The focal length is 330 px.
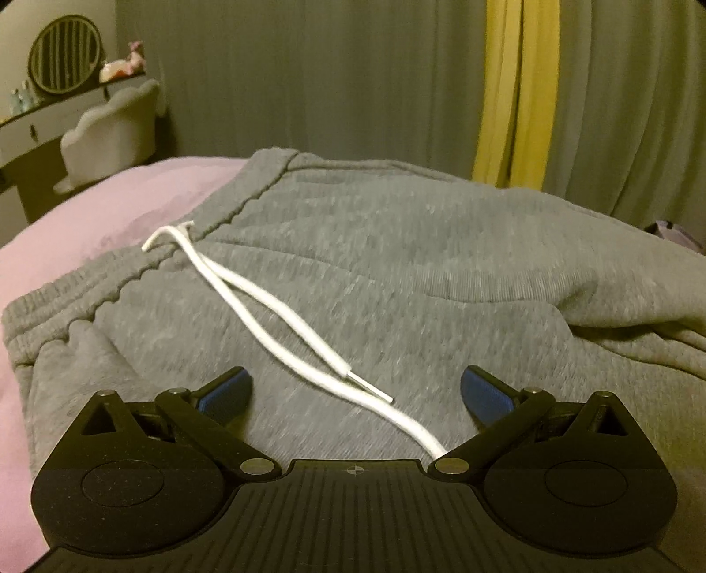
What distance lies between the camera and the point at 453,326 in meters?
0.15

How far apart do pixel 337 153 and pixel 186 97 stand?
0.72 m

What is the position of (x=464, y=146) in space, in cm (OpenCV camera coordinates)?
(33.9, -46.6, 93.3)

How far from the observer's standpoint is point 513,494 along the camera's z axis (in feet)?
0.17

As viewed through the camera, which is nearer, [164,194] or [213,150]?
[164,194]

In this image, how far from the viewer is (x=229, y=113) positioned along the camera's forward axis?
3.529 ft

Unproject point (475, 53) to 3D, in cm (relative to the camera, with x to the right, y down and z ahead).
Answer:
(35.5, -72.1, 75.1)

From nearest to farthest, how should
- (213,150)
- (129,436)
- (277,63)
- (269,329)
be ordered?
(129,436), (269,329), (277,63), (213,150)

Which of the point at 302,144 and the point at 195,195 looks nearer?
the point at 195,195

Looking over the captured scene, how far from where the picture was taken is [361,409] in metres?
0.14

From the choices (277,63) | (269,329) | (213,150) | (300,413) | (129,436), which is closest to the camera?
(129,436)

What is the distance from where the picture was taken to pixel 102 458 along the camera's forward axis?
5.1 cm

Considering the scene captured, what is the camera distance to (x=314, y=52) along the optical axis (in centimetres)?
87.4

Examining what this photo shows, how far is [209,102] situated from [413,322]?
1.34m

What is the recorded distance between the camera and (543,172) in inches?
34.98

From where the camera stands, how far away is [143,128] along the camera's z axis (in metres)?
0.98

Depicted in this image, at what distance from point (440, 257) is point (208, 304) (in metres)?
0.13

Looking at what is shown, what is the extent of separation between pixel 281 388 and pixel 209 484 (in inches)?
3.48

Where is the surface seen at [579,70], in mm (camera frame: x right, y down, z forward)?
(664, -670, 651)

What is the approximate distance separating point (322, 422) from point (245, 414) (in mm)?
34

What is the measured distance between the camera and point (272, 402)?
137mm

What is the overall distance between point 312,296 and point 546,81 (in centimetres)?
104.8
